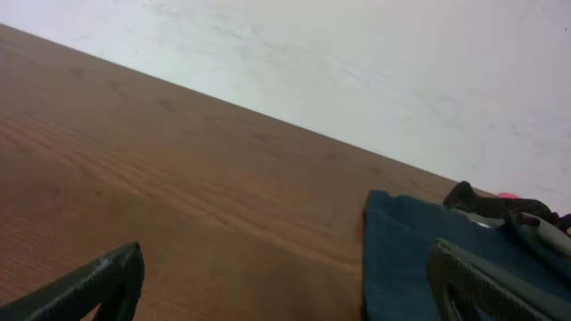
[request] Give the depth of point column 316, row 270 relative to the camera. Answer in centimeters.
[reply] approximately 30.8 cm
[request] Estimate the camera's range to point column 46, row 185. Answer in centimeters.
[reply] approximately 30.6 cm
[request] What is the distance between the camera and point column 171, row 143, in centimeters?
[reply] approximately 43.7 cm
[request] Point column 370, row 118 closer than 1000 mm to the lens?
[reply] yes
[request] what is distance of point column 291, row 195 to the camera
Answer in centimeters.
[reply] approximately 40.6 cm
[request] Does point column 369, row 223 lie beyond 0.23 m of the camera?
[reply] yes
